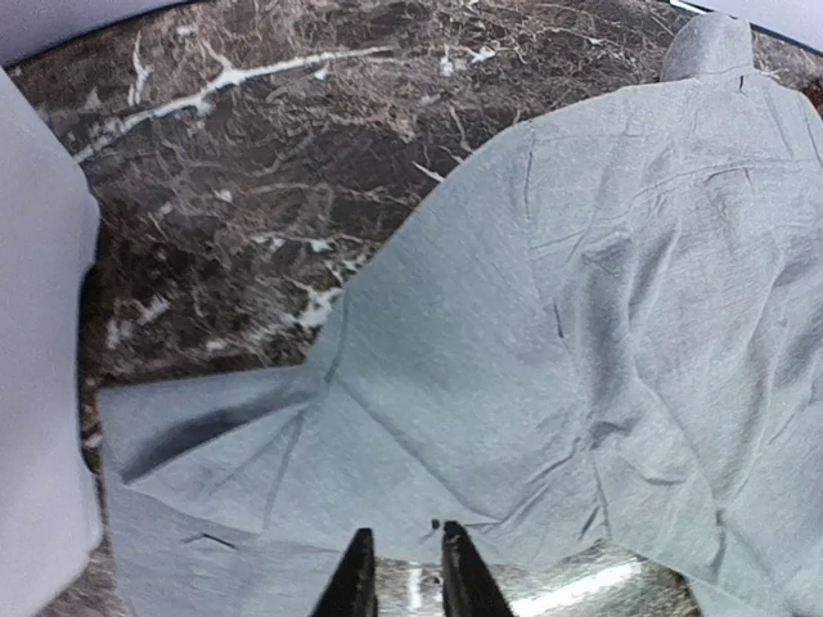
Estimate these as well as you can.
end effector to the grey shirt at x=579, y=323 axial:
4.9 in
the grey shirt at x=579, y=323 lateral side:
right
